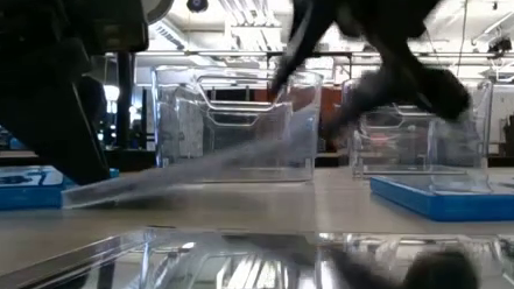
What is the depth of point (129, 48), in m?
0.29
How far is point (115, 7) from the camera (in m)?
0.25
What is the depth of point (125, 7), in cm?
25.2
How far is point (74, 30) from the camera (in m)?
0.25
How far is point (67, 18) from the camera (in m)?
0.19
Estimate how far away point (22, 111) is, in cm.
19.6
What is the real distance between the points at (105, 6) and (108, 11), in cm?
0.4
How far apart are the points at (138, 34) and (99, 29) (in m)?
0.03
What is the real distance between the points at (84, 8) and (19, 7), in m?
0.05
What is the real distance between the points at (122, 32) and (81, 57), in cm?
6.0
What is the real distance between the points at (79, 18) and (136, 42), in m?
0.05
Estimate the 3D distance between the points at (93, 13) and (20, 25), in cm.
3.9
